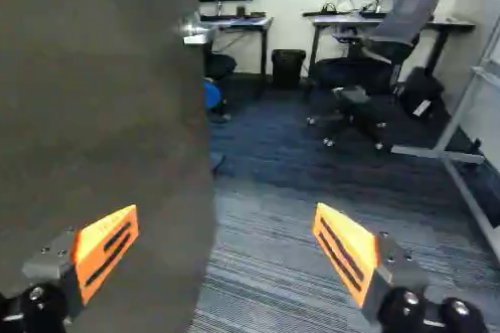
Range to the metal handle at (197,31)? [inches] 25.7
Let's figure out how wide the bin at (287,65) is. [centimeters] 31.7
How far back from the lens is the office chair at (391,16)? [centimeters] 164.6
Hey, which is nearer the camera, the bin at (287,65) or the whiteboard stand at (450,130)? whiteboard stand
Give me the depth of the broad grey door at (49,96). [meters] 0.273
